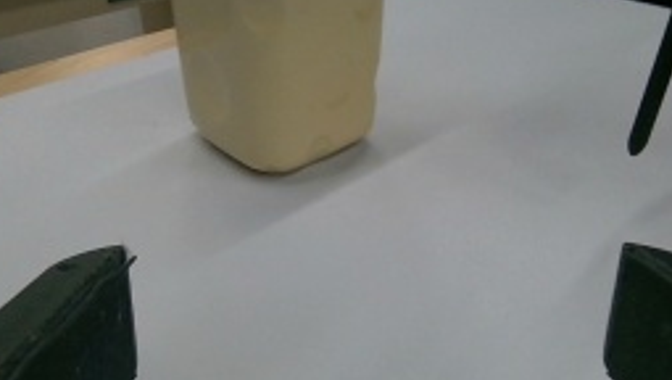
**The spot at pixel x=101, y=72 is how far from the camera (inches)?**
About 15.6 in

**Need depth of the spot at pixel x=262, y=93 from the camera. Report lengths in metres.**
About 0.255 m

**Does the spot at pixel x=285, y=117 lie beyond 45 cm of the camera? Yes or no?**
No

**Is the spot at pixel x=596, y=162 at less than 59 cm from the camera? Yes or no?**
Yes

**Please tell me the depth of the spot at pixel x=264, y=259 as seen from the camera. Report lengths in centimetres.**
About 23.5 cm

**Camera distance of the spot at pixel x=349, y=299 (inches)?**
About 8.5 in

